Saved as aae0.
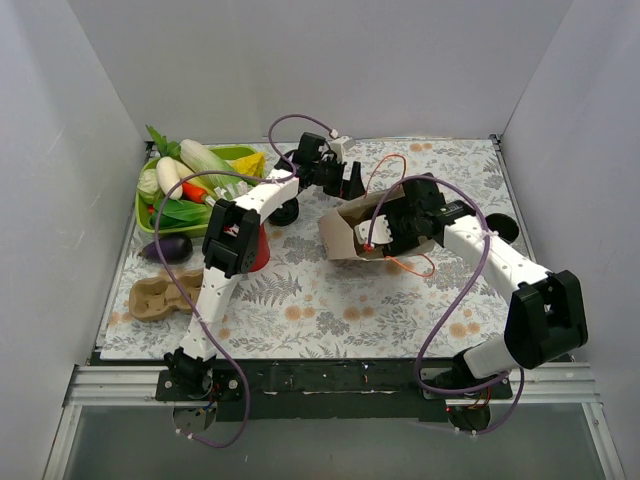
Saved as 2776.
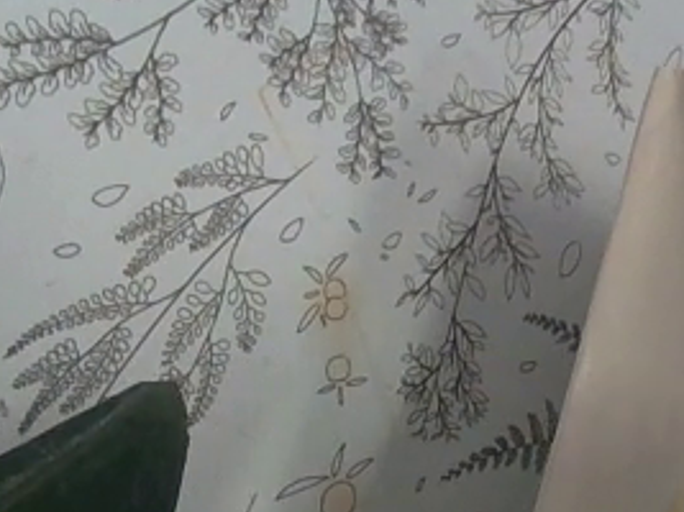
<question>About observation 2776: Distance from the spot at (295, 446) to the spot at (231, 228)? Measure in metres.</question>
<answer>0.046</answer>
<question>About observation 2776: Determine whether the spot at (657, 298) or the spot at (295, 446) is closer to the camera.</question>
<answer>spot at (657, 298)</answer>
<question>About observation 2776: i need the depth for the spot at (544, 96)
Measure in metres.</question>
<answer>0.245</answer>
